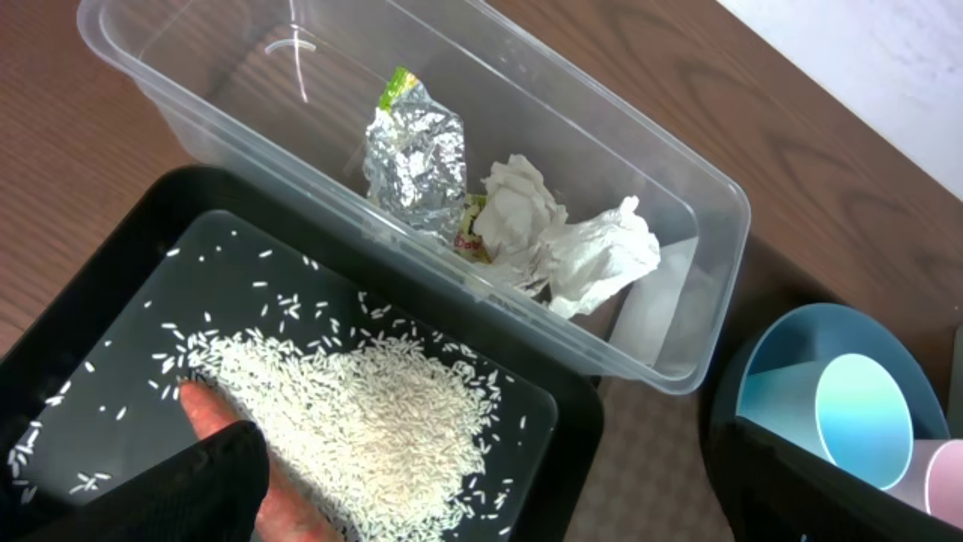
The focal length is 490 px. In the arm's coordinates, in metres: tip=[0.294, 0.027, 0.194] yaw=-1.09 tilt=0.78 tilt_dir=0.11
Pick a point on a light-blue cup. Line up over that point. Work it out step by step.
Light-blue cup: at (831, 404)
Spot straight below the gripper: (363, 415)
Gap right in the image ≈ 0.289 m
Gap up in the image ≈ 0.008 m
Image right, in the arm's axes = (cos(yaw), sin(yaw)) = (cos(-1.09), sin(-1.09)) = (0.462, -0.887)
Image up, in the arm's axes = (-sin(yaw), cos(yaw)) = (0.887, 0.462)
Move = gap right × image right + gap up × image up = 0.289 × (0.462, -0.887) + 0.008 × (0.887, 0.462) = (0.141, -0.253) m
New position = tip + move = (0.294, 0.027) + (0.141, -0.253) = (0.435, -0.226) m
Length of the move = √(0.141² + (-0.253)²) = 0.290 m
Lined up before the move (within 0.02 m)? 0.290 ≥ 0.02, so no
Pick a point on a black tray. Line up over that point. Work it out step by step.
Black tray: at (205, 211)
Spot straight below the gripper: (363, 415)
Gap right in the image ≈ -0.095 m
Gap up in the image ≈ 0.109 m
Image right, in the arm's axes = (cos(yaw), sin(yaw)) = (cos(-1.09), sin(-1.09)) = (0.462, -0.887)
Image up, in the arm's axes = (-sin(yaw), cos(yaw)) = (0.887, 0.462)
Move = gap right × image right + gap up × image up = -0.095 × (0.462, -0.887) + 0.109 × (0.887, 0.462) = (0.053, 0.135) m
New position = tip + move = (0.294, 0.027) + (0.053, 0.135) = (0.347, 0.162) m
Length of the move = √(0.053² + 0.135²) = 0.145 m
Lined up before the move (within 0.02 m)? 0.145 ≥ 0.02, so no
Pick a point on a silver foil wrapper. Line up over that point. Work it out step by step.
Silver foil wrapper: at (416, 130)
Spot straight below the gripper: (363, 415)
Gap right in the image ≈ 0.014 m
Gap up in the image ≈ 0.161 m
Image right, in the arm's axes = (cos(yaw), sin(yaw)) = (cos(-1.09), sin(-1.09)) = (0.462, -0.887)
Image up, in the arm's axes = (-sin(yaw), cos(yaw)) = (0.887, 0.462)
Move = gap right × image right + gap up × image up = 0.014 × (0.462, -0.887) + 0.161 × (0.887, 0.462) = (0.149, 0.062) m
New position = tip + move = (0.294, 0.027) + (0.149, 0.062) = (0.443, 0.089) m
Length of the move = √(0.149² + 0.062²) = 0.161 m
Lined up before the move (within 0.02 m)? 0.161 ≥ 0.02, so no
